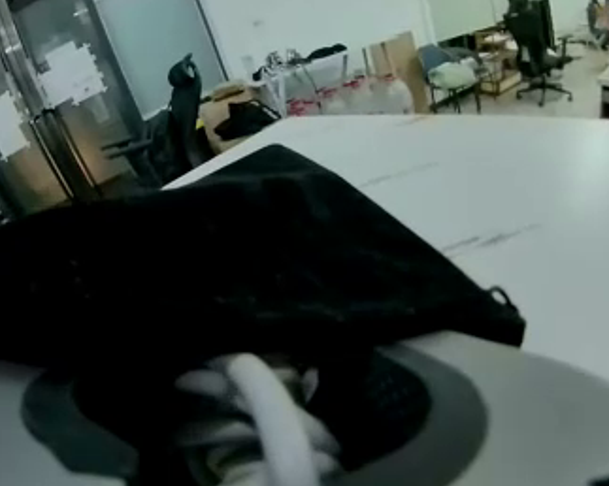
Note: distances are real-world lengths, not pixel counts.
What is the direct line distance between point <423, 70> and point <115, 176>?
~3.35 meters.

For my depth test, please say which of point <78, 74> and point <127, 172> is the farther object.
Point <127, 172>.

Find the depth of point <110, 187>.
~2.32 meters.

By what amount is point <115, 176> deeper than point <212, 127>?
~0.44 meters.

